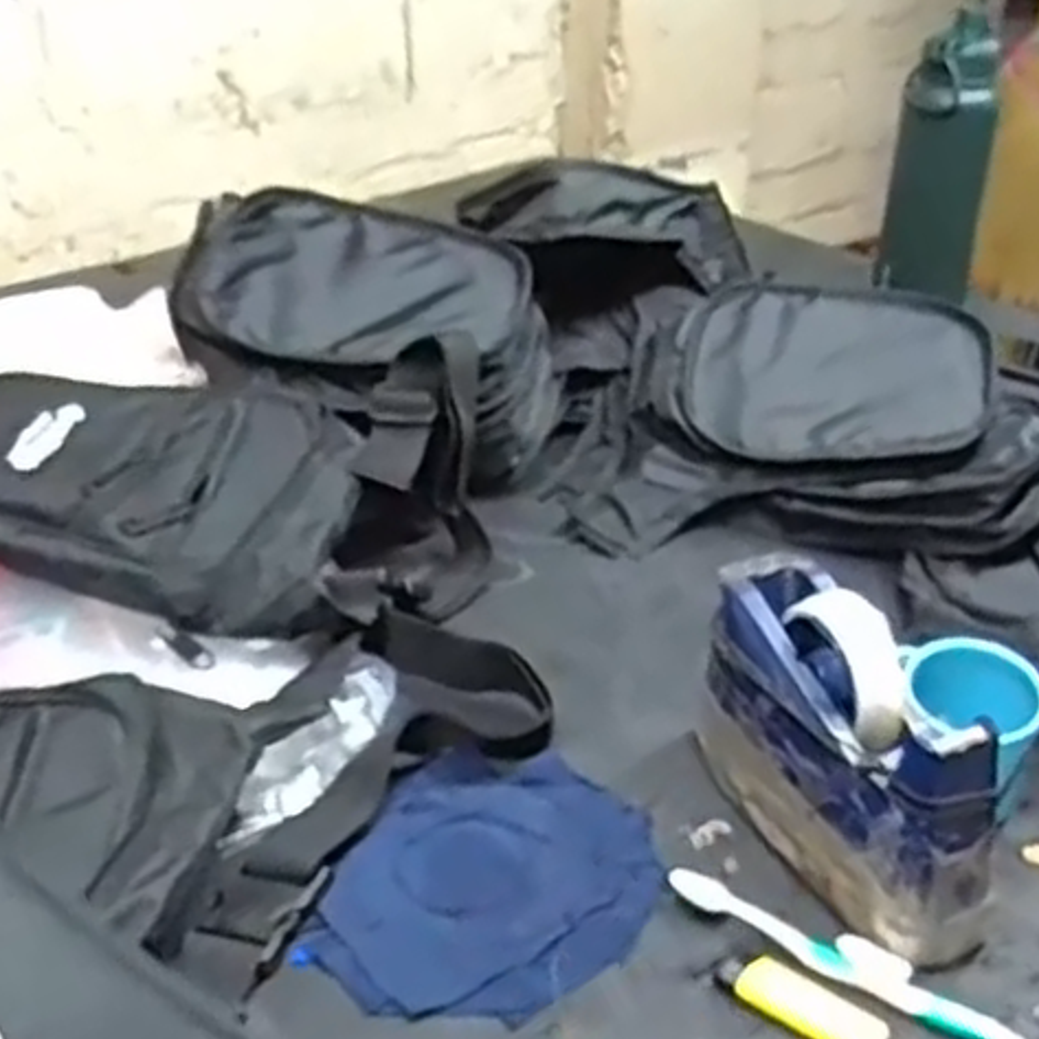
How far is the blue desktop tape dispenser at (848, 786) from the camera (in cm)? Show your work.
Edges: (715, 610), (990, 906)
Real size ≈ 20.6 cm
Apparent size = √((990 - 715)² + (906 - 610)²) = 404 px
Focal length ≈ 1380 px
Depth = focal length × real size / apparent size = 1380 × 20.6 / 404 = 70.4 cm
